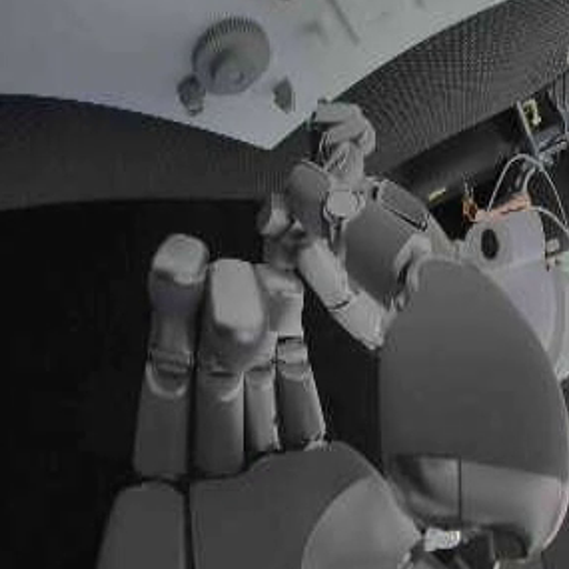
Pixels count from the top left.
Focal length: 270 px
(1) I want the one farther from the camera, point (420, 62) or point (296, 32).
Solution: Point (420, 62)
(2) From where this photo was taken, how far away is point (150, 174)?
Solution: 29.8 cm
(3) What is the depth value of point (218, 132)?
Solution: 27.8 cm
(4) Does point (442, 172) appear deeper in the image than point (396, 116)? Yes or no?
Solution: Yes
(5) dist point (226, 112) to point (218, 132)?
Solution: 2.9 cm
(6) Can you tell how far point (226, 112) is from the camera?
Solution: 25.3 cm
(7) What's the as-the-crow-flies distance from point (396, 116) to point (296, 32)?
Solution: 26.4 cm
